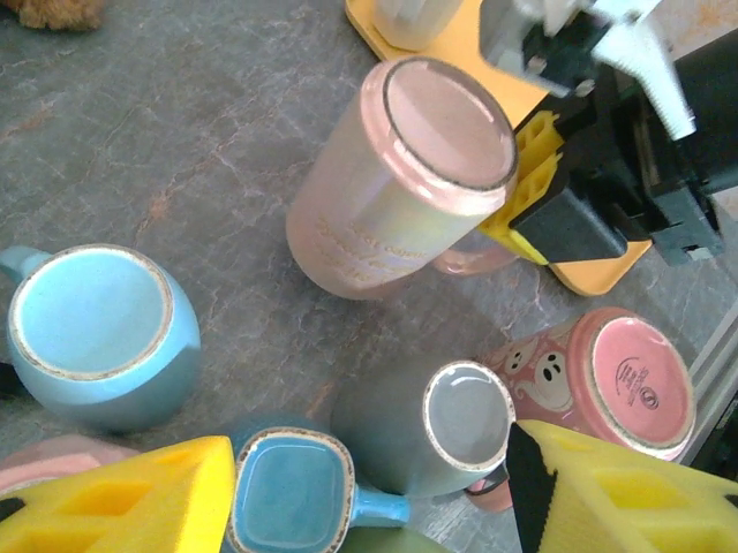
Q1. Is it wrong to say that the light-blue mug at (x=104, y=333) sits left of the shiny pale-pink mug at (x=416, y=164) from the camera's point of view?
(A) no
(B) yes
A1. (A) no

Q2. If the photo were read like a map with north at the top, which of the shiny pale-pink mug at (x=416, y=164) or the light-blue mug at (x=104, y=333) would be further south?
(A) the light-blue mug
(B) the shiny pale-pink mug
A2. (A) the light-blue mug

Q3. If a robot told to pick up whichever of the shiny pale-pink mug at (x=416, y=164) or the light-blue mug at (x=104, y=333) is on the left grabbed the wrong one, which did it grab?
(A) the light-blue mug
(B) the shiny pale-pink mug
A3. (B) the shiny pale-pink mug

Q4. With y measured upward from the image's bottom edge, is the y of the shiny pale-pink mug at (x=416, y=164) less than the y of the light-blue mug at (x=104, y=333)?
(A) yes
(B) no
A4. (B) no

